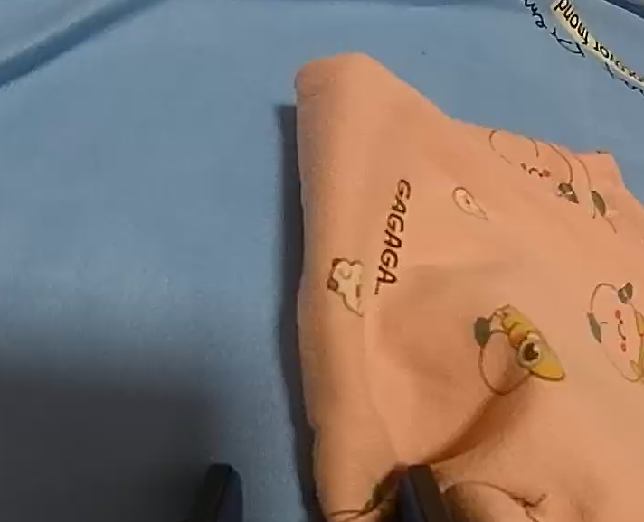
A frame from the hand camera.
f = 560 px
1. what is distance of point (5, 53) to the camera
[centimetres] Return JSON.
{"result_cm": 13.7}
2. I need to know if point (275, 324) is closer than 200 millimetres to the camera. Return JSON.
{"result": true}
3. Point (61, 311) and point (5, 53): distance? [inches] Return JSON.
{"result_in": 3.3}
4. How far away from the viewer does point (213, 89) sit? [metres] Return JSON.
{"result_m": 0.163}
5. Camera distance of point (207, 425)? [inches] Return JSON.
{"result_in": 4.5}
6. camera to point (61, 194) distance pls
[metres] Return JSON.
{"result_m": 0.129}
